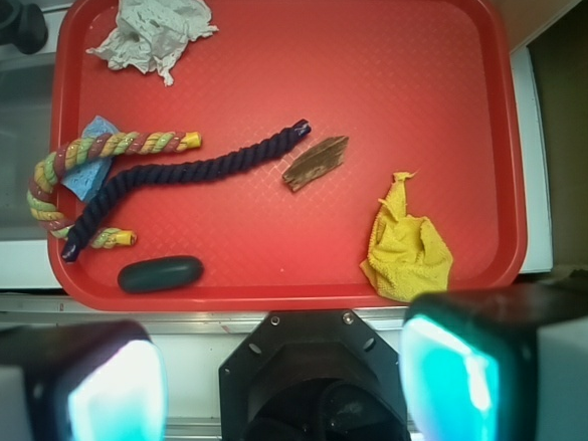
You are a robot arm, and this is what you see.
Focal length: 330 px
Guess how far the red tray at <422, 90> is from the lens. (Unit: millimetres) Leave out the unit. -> 284
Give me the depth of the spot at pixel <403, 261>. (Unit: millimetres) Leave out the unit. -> 255
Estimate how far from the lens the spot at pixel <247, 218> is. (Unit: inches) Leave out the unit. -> 10.9
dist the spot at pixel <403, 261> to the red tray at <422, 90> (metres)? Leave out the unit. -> 0.149
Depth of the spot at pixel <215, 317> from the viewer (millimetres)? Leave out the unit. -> 273
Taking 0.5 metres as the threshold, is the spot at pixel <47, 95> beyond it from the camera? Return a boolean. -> false
